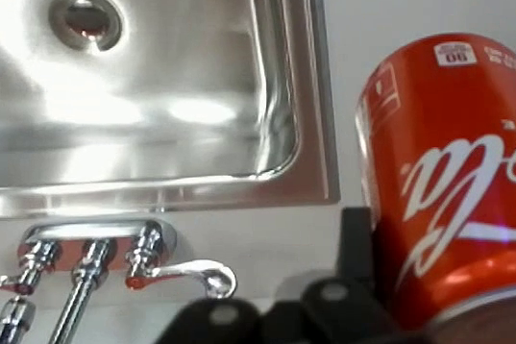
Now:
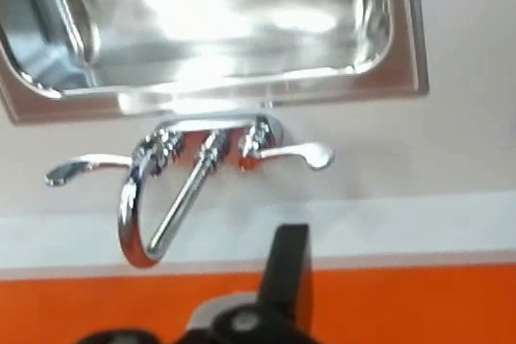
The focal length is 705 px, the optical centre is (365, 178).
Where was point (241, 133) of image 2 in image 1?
[128, 244]
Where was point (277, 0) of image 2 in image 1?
[168, 85]
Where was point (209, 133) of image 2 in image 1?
[91, 242]
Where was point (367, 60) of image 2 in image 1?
[271, 166]
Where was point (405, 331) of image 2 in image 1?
out of view
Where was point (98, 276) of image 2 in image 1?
out of view
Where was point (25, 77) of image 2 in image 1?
out of view
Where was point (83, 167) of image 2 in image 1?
out of view
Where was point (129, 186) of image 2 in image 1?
out of view
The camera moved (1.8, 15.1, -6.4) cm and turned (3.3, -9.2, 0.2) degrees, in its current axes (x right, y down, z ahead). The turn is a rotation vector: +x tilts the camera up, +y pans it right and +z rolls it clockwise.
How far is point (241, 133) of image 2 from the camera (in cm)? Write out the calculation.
In image 1: (128, 244)
Lens distortion: small
Without the rotation = (128, 244) rotated by (-3.3, 9.2, -0.2) degrees = (248, 282)
Parallax in y = 282 - 133 = 149 px
Pixels from centre = 282 - 178 = 104 px
Depth = (focal length × move down - pixels from centre × move ahead) / parallax = (705 × 15.1 - 104 × (-6.4)) / 149 = (10645.5 - (-665.6)) / 149 = 11311.1 / 149 = 75.9 cm
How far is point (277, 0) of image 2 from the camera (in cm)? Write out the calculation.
In image 1: (168, 85)
Lens distortion: small
Without the rotation = (168, 85) rotated by (-3.3, 9.2, -0.2) degrees = (286, 129)
Parallax in y = 129 - 0 = 129 px
Pixels from centre = 129 - 178 = -49 px
Depth = (focal length × move down - pixels from centre × move ahead) / parallax = (705 × 15.1 - (-49) × (-6.4)) / 129 = (10645.5 - 313.6) / 129 = 10331.9 / 129 = 80.1 cm
